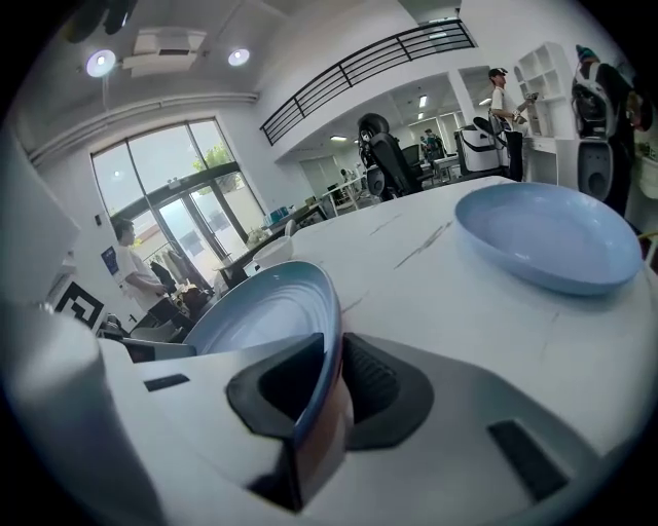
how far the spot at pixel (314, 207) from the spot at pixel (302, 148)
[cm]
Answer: Around 480 cm, point to point.
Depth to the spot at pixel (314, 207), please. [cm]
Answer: It's 146 cm away.
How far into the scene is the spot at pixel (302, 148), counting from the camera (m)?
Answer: The spot at pixel (302, 148) sits about 4.73 m away.
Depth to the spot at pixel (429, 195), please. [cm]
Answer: About 35 cm from the camera.
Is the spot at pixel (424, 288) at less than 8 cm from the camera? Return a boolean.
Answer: False
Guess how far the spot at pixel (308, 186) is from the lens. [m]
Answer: Close to 5.67 m.
